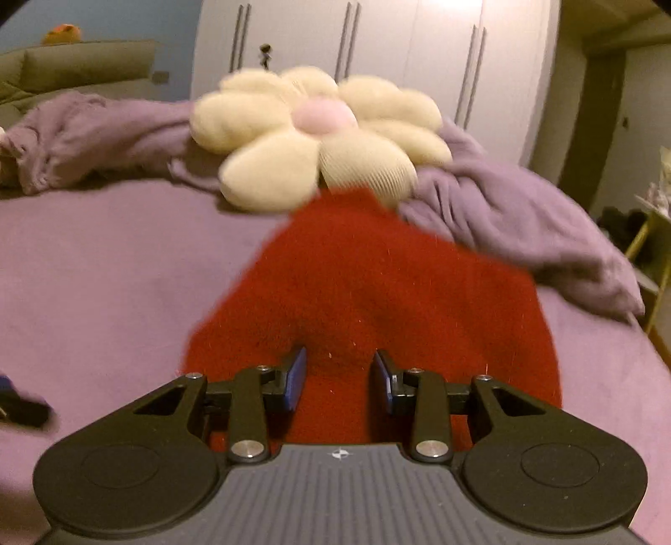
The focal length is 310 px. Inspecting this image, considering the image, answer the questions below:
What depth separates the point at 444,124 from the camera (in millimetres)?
652

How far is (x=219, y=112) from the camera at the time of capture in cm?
48.5

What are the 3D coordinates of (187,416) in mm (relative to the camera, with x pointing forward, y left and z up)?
(65, 37, -32)

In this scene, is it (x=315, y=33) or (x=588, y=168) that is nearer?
(x=315, y=33)

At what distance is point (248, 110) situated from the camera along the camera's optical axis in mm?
503

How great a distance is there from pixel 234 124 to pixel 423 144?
0.346 m

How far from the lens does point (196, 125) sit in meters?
0.487

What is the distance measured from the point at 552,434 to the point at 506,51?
2128 mm

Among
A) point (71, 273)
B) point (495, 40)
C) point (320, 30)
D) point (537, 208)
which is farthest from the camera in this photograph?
point (320, 30)

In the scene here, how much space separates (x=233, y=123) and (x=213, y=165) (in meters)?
0.089

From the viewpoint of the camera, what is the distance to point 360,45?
1.554m

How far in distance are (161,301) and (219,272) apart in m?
0.075

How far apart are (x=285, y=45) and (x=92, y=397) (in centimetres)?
227.1

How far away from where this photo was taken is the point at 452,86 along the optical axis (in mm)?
1542

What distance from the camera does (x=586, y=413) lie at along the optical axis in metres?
0.203

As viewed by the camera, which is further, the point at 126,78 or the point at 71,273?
the point at 126,78

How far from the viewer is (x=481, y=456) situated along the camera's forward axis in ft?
0.169

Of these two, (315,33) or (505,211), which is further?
(315,33)

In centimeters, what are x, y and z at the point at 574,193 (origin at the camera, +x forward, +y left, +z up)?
(240.6, -235.6, 92.6)

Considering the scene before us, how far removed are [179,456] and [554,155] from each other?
389.9 cm

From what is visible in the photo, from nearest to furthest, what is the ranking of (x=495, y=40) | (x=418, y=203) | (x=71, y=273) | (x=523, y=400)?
(x=523, y=400) → (x=71, y=273) → (x=418, y=203) → (x=495, y=40)

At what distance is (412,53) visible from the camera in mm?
1501

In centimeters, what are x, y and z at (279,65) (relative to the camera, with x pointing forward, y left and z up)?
(173.0, 41.9, 150.6)
